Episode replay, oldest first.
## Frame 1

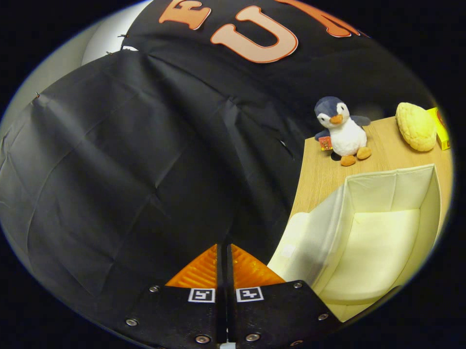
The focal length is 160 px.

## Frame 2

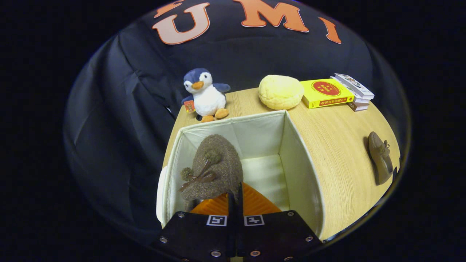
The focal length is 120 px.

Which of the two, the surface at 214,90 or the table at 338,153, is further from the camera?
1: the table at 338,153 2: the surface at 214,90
2
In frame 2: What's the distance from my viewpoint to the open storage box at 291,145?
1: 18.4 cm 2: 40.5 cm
1
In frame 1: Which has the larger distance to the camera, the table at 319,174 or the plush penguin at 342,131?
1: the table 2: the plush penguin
1
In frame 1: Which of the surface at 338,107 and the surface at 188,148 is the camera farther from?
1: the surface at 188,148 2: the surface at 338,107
1
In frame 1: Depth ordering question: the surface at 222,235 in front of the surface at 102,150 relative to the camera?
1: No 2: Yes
1
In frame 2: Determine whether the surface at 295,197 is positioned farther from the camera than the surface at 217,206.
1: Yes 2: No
1
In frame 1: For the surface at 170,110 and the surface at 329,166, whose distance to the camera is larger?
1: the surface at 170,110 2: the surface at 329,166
1
